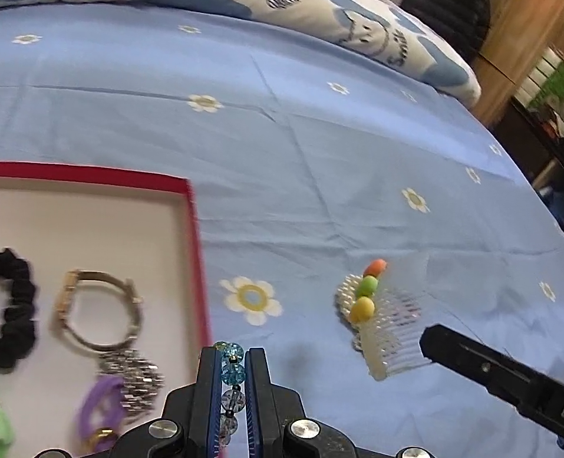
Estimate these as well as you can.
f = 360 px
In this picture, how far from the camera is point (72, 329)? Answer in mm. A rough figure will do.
200
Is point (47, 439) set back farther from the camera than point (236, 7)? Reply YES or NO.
NO
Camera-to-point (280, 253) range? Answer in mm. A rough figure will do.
337
